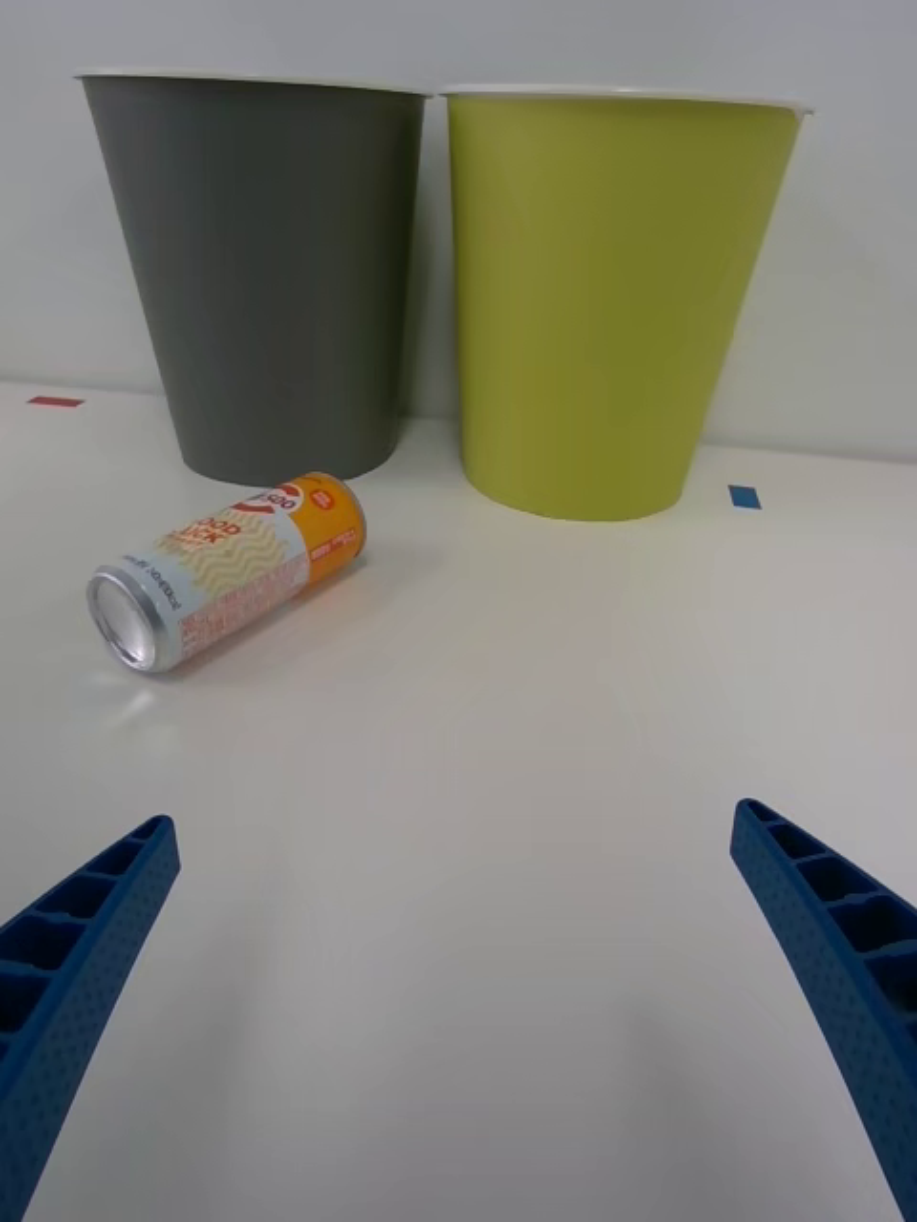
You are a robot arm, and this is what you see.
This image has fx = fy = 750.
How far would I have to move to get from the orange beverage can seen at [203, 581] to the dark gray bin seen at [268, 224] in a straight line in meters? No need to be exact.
0.22
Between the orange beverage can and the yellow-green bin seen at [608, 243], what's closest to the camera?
orange beverage can
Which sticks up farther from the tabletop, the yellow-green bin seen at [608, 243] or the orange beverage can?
yellow-green bin
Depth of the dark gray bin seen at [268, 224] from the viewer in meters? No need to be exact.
0.41
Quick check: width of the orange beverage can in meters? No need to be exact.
0.05
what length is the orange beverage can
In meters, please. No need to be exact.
0.14
